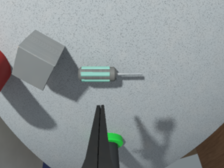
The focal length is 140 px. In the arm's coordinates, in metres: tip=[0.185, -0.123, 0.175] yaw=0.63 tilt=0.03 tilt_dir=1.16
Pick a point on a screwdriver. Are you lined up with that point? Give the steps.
Screwdriver: at (100, 74)
Where the gripper would land: (101, 52)
Error right in the picture ≈ -0.002 m
Error up in the picture ≈ -0.022 m
Picture right, in the arm's axes = (cos(yaw), sin(yaw)) = (cos(0.63), sin(0.63)) = (0.808, 0.589)
Picture up, in the arm's axes = (-sin(yaw), cos(yaw)) = (-0.589, 0.808)
Move = error right × picture right + error up × picture up = -0.002 × (0.808, 0.589) + (-0.022) × (-0.589, 0.808) = (0.011, -0.019) m
Goal = tip + move = (0.185, -0.123) + (0.011, -0.019) = (0.196, -0.142) m
Length of the move = √(0.011² + (-0.019)²) = 0.022 m
Lined up (within 0.02 m)? 0.022 ≥ 0.02, so no
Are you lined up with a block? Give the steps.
Block: at (37, 59)
Where the gripper would land: (101, 52)
Error right in the picture ≈ -0.070 m
Error up in the picture ≈ 0.026 m (measured parallel to the ground, though from here the point appears below the landing spot)
Picture right, in the arm's axes = (cos(yaw), sin(yaw)) = (cos(0.63), sin(0.63)) = (0.808, 0.589)
Picture up, in the arm's axes = (-sin(yaw), cos(yaw)) = (-0.589, 0.808)
Move = error right × picture right + error up × picture up = -0.070 × (0.808, 0.589) + 0.026 × (-0.589, 0.808) = (-0.072, -0.020) m
Goal = tip + move = (0.185, -0.123) + (-0.072, -0.020) = (0.113, -0.143) m
Length of the move = √((-0.072)² + (-0.020)²) = 0.075 m
Lined up (within 0.02 m)? 0.075 ≥ 0.02, so no
